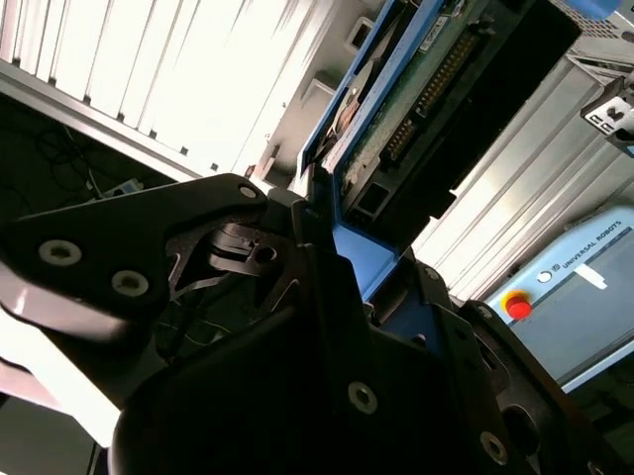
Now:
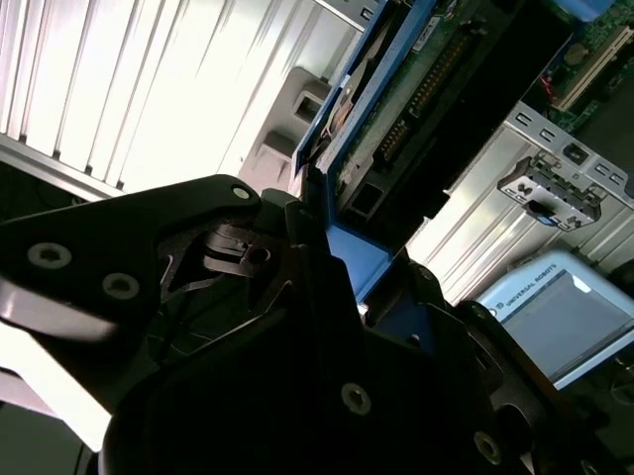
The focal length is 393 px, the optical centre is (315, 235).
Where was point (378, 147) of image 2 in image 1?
moved
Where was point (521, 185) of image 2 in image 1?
[611, 109]
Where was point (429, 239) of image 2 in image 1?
[480, 196]
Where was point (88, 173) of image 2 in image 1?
[120, 120]
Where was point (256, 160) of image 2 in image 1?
[301, 103]
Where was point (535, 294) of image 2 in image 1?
[594, 256]
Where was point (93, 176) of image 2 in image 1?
[125, 123]
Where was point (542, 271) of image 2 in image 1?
[605, 229]
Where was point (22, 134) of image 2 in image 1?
[51, 77]
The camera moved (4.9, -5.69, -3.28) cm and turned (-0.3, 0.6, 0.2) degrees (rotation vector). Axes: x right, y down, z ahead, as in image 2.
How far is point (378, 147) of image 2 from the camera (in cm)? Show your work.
Match in image 1: it moved, so can't triangulate
Depth by eye: about 12.5 cm
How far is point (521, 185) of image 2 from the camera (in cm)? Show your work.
Match in image 1: (611, 109)
Lens distortion: small
With the camera's turn undone = (611, 109) rotated by (0.3, -0.6, -0.2) degrees = (605, 107)
Parallax in x = 605 - 521 = 84 px
Pixels from centre = 605 - 315 = 290 px
Depth = (focal length * move right - pixels from centre * move ahead) / parallax = (393 * 4.9 - 290 * (-3.28)) / 84 = (1925.7 - (-951.2)) / 84 = 2876.9 / 84 = 34.2 cm
